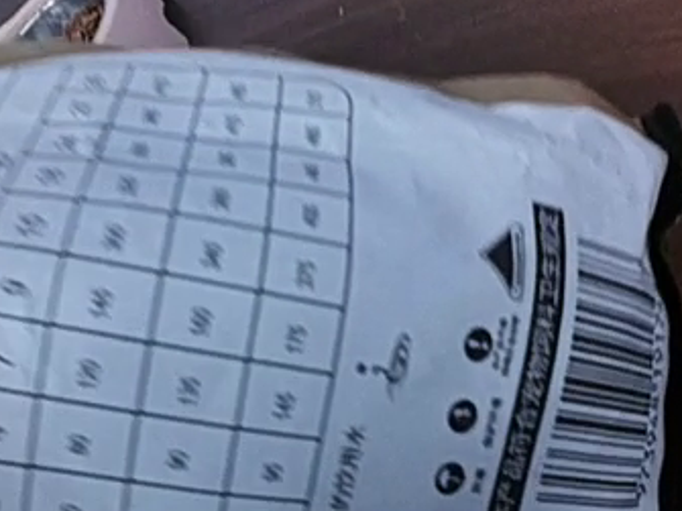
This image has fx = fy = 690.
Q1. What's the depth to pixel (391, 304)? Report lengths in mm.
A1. It's roughly 114 millimetres from the lens.

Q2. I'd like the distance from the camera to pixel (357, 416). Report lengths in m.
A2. Maybe 0.110 metres.

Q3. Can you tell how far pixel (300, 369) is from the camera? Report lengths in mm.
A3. Its depth is about 108 millimetres.

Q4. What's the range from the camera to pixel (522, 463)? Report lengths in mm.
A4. About 119 millimetres from the camera.

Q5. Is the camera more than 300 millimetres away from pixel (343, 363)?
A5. No.

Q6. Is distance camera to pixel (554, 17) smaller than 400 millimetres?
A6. Yes.

